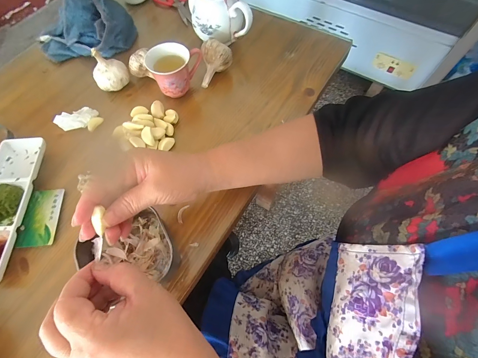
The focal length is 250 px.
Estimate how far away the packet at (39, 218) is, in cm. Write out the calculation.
Endpoints: (46, 190), (33, 247)
True span ~ 8.7 cm
Span in the image = sqrt((46 - 33)**2 + (247 - 190)**2) = 58 px
Depth = focal length * true span / span in the image = 250 * 8.7 / 58 = 37.5 cm
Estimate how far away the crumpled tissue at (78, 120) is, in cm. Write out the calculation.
Endpoints: (53, 123), (99, 112)
True span ~ 8.1 cm
Span in the image = sqrt((99 - 53)**2 + (123 - 112)**2) = 47 px
Depth = focal length * true span / span in the image = 250 * 8.1 / 47 = 43.1 cm
